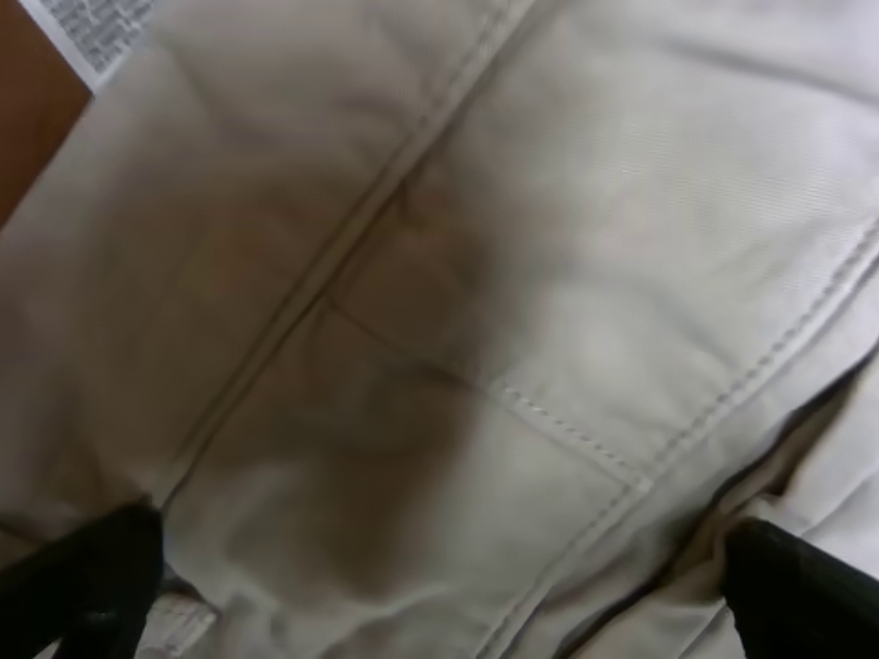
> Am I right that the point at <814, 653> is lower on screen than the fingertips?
Yes.
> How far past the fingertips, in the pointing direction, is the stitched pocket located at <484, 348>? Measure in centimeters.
The stitched pocket located at <484, 348>: 1.1 centimeters.
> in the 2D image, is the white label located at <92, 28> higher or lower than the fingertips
The white label located at <92, 28> is higher in the 2D image.
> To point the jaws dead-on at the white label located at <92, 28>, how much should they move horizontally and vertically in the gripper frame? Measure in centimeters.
The gripper should go 5.0 centimeters to the left and 7.4 centimeters up.
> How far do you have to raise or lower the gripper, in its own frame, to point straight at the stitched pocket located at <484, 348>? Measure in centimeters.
Move the gripper 2.9 centimeters up.
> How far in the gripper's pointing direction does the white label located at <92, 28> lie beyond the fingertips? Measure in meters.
About 0.024 meters.
